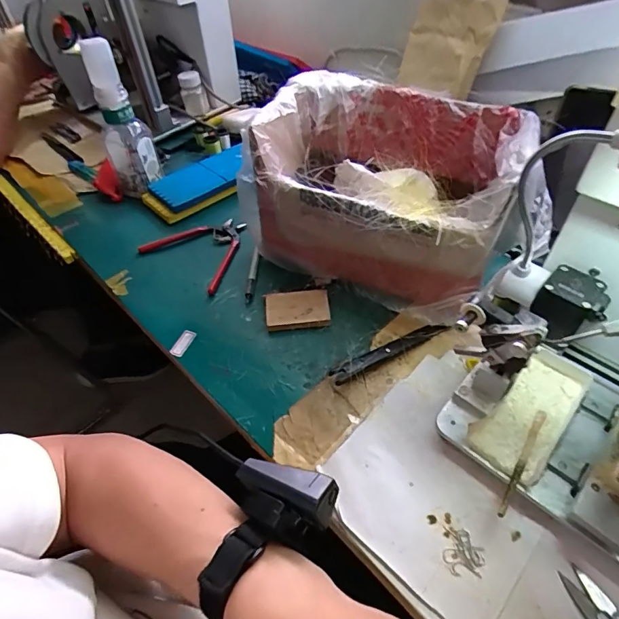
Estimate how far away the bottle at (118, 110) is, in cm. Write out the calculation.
Opposite edges: (96, 36), (141, 195)
True span parallel to the image plane ~ 23.2 cm
Span in the image = sqrt((141 - 96)**2 + (195 - 36)**2) = 165 px
Focal length ~ 420 px
Distance = focal length * true span / span in the image = 420 * 23.2 / 165 = 59.1 cm
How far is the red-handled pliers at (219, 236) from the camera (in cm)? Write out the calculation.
Opposite edges: (138, 246), (216, 293)
True span parallel to the image plane ~ 12.2 cm
Span in the image = sqrt((216 - 138)**2 + (293 - 246)**2) = 91 px
Distance = focal length * true span / span in the image = 420 * 12.2 / 91 = 56.3 cm
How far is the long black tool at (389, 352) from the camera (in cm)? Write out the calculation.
Opposite edges: (331, 378), (440, 325)
True span parallel to the image plane ~ 12.9 cm
Span in the image = sqrt((440 - 331)**2 + (378 - 325)**2) = 121 px
Distance = focal length * true span / span in the image = 420 * 12.9 / 121 = 44.8 cm
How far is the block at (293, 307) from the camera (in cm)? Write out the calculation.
Opposite edges: (264, 312), (329, 306)
True span parallel to the image plane ~ 7.5 cm
Span in the image = sqrt((329 - 264)**2 + (312 - 306)**2) = 65 px
Distance = focal length * true span / span in the image = 420 * 7.5 / 65 = 48.5 cm
